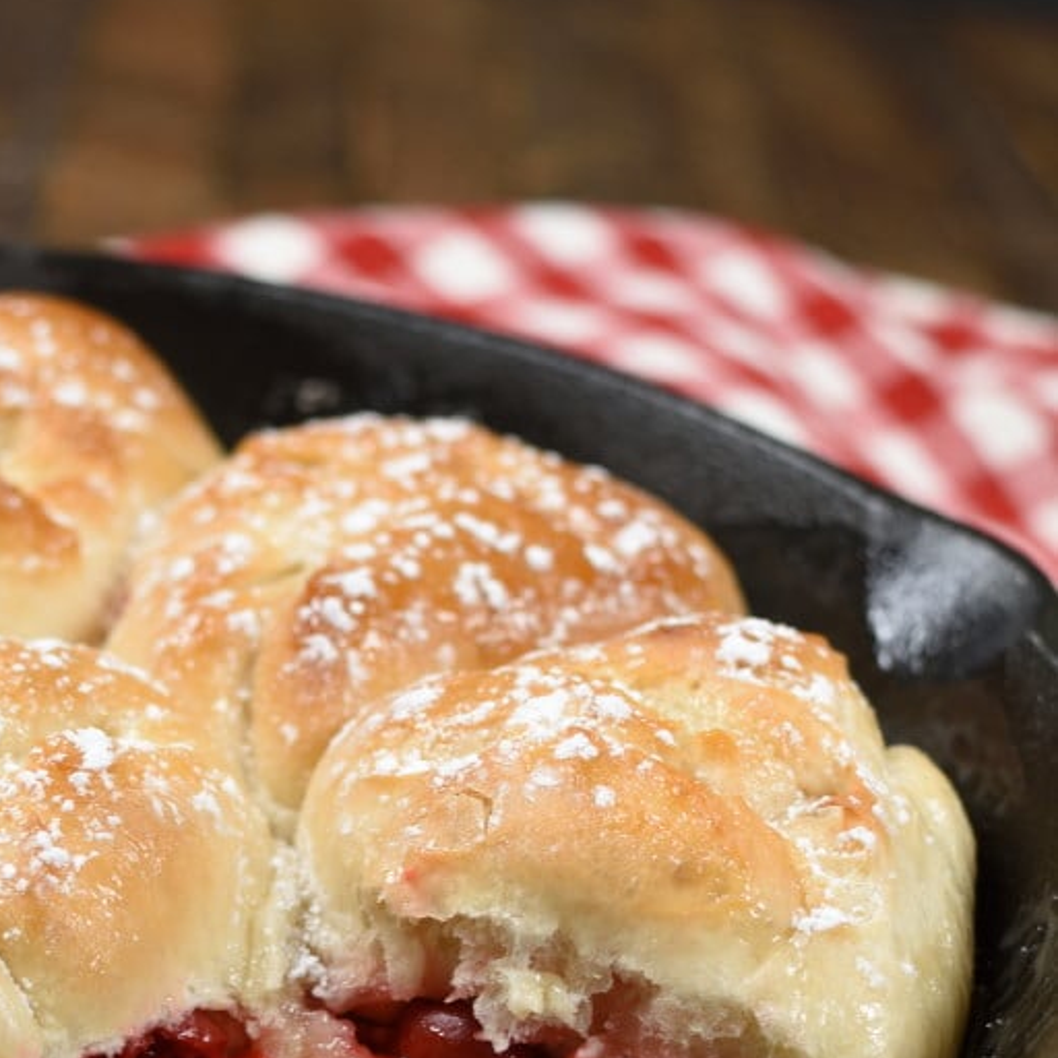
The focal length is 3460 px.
depth at the baked dough ball located at 639,928: 413 millimeters
